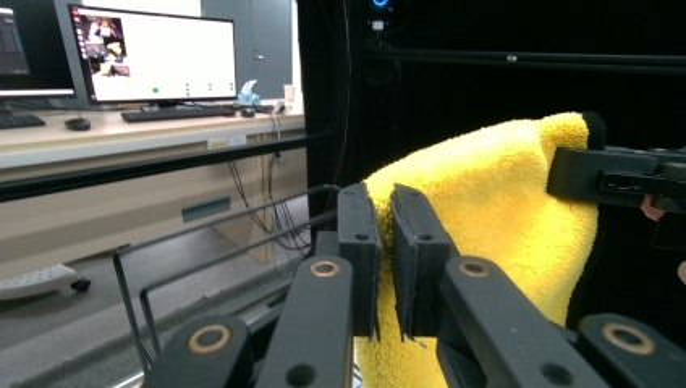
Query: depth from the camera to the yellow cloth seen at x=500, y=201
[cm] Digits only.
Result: 16.2
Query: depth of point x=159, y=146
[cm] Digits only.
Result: 123.6
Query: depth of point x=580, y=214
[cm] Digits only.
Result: 17.0
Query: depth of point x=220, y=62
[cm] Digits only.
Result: 163.1
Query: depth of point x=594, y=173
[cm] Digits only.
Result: 16.3
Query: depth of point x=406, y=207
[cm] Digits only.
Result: 9.4
